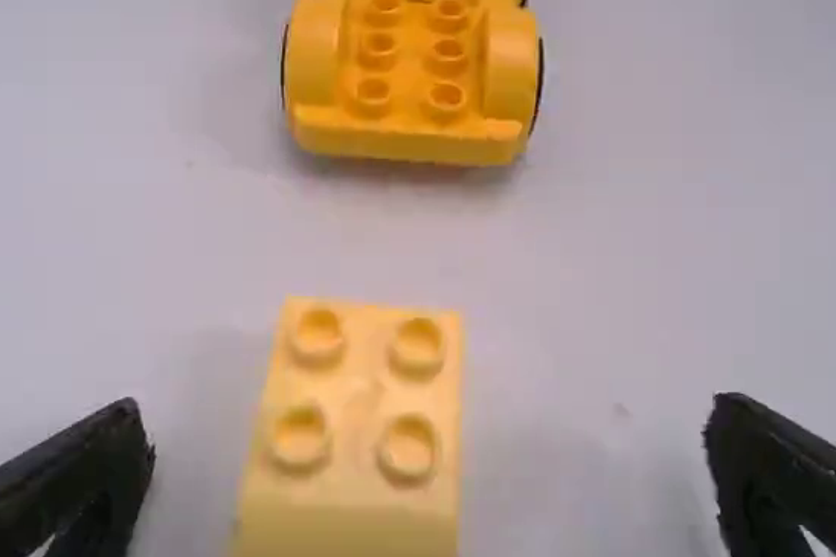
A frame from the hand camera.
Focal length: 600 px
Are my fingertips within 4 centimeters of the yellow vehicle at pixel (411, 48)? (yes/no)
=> No.
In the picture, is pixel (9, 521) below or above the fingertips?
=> Below.
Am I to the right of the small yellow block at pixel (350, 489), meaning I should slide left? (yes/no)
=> Yes.
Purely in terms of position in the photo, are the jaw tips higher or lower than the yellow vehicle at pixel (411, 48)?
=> Lower.
